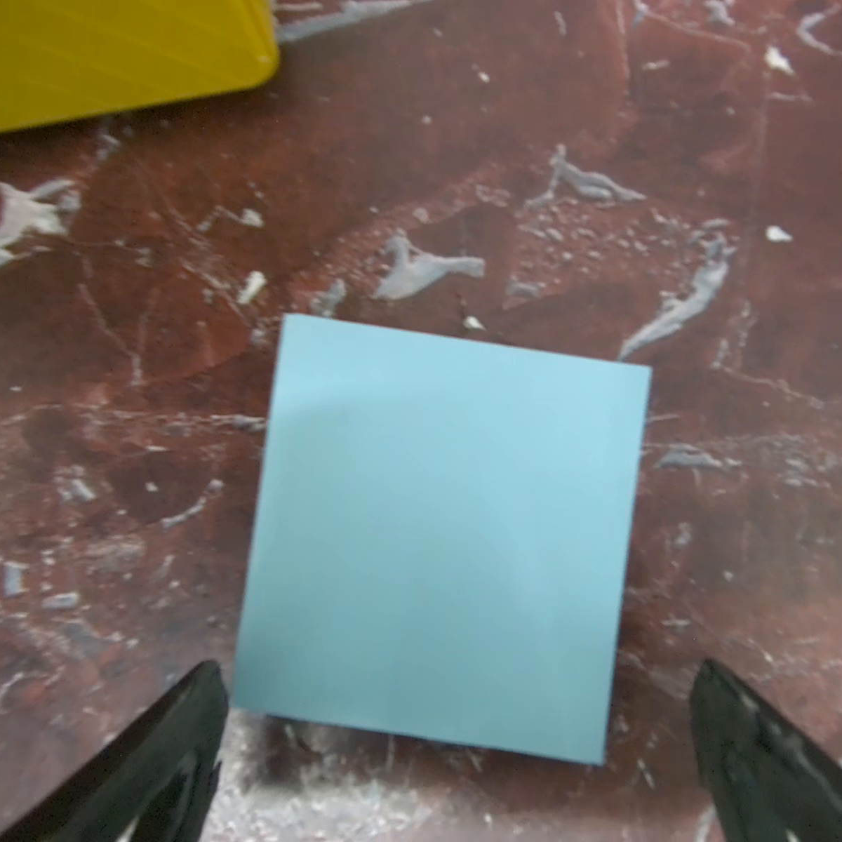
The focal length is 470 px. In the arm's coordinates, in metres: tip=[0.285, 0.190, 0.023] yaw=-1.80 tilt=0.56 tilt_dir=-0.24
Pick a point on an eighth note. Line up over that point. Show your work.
Eighth note: pixel (444, 540)
Going straight down, the gripper lands at: (459, 678)
Gap right in the picture ≈ -0.004 m
Gap up in the picture ≈ 0.026 m
Picture right, in the arm's axes = (cos(yaw), sin(yaw)) = (cos(-1.80), sin(-1.80)) = (-0.227, -0.974)
Picture up, in the arm's axes = (-sin(yaw), cos(yaw)) = (0.974, -0.227)
Move = gap right × picture right + gap up × picture up = -0.004 × (-0.227, -0.974) + 0.026 × (0.974, -0.227) = (0.026, -0.002) m
New position = tip + move = (0.285, 0.190) + (0.026, -0.002) = (0.311, 0.188) m
Distance to move = √(0.026² + (-0.002)²) = 0.026 m
Lined up before the move (within 0.02 m)? 0.026 ≥ 0.02, so no
